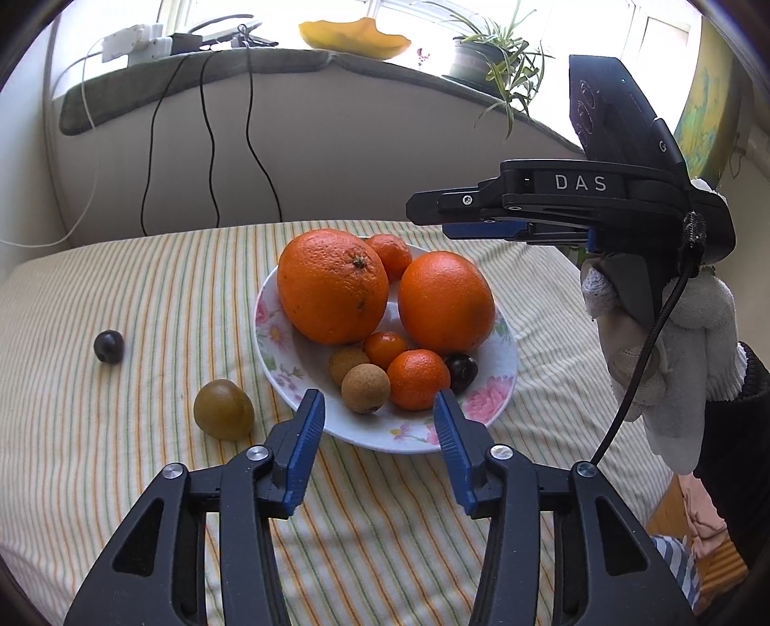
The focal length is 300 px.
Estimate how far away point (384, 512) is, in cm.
13.0
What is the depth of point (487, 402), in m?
0.163
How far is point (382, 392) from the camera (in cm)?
14.3
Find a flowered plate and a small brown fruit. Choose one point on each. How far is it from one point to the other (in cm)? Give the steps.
Flowered plate: pixel (292, 361), depth ≈ 15.9 cm
Small brown fruit: pixel (365, 385), depth ≈ 14.2 cm
Difference across the image ≈ 4.2 cm
Depth difference = 15.9 − 14.2 = 1.7 cm
Distance = √(difference across the image² + depth difference²) = √(4.2² + 1.7²) = 4.5 cm
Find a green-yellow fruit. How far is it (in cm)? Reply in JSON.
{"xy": [223, 411], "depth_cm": 12.7}
